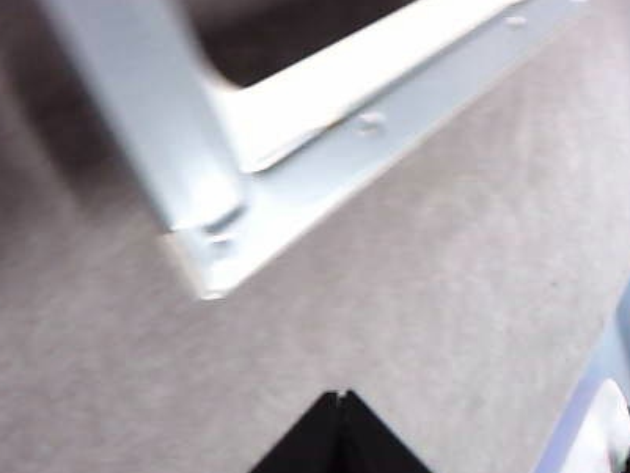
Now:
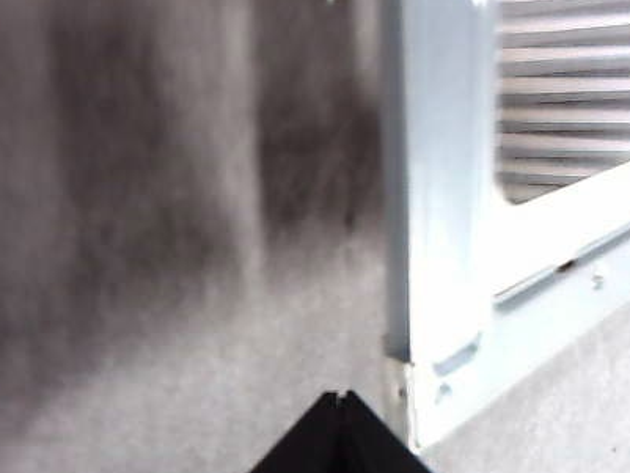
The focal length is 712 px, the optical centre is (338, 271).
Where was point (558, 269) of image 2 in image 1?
[324, 129]
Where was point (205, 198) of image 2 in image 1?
[0, 170]
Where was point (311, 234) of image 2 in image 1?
[119, 173]
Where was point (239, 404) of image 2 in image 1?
[106, 322]
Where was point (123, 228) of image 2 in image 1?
out of view
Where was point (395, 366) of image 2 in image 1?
[170, 238]
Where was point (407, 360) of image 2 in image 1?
[167, 230]
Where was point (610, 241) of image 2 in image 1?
[380, 94]
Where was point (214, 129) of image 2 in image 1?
out of view
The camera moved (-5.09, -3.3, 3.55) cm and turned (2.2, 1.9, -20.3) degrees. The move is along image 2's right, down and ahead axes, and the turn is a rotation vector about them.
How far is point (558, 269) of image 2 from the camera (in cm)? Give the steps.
Match in image 1: (324, 129)
Lens distortion: small
Without the rotation = (324, 129) rotated by (-2.2, -1.9, 20.3) degrees = (346, 156)
Parallax in x = 346 - 558 = -212 px
Pixels from centre = 346 - 338 = 8 px
Depth = (focal length · move right - pixels from centre · move ahead) / parallax = (712 · (-5.09) - 8 · 3.55) / (-212) = (-3624.08 - 28.4) / (-212) = -3652.48 / (-212) = 17.2 cm
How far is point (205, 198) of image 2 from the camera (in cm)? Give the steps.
Match in image 1: (0, 170)
Lens distortion: small
Without the rotation = (0, 170) rotated by (-2.2, -1.9, 20.3) degrees = (26, 80)
Parallax in x = 26 - 205 = -179 px
Pixels from centre = 26 - 338 = -312 px
Depth = (focal length · move right - pixels from centre · move ahead) / parallax = (712 · (-5.09) - (-312) · 3.55) / (-179) = (-3624.08 - (-1107.6)) / (-179) = -2516.48 / (-179) = 14.1 cm
